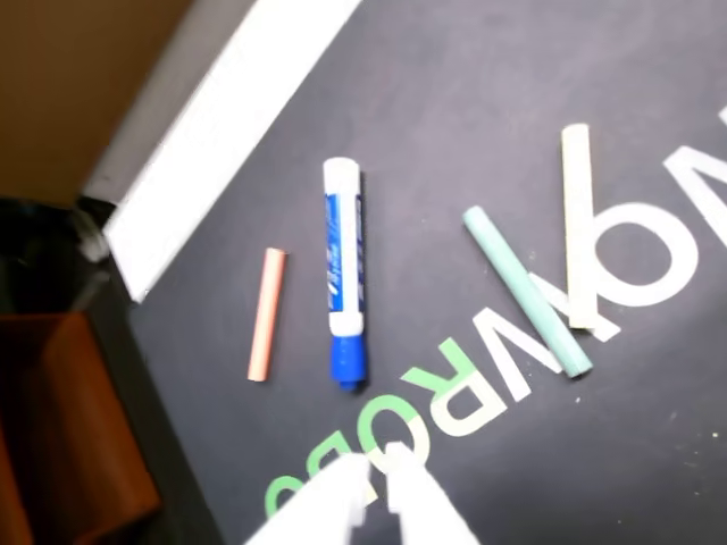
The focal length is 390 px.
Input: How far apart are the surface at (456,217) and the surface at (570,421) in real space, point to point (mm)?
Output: Straight line: 101 millimeters.
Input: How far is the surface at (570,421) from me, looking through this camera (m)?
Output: Around 0.16 meters.
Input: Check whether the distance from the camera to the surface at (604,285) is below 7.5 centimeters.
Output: Nope.
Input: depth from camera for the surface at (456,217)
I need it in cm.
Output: 19 centimeters, roughly.
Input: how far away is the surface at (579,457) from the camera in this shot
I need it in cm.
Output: The camera is 16 centimeters from the surface at (579,457).
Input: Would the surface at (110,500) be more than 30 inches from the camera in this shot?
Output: Yep.
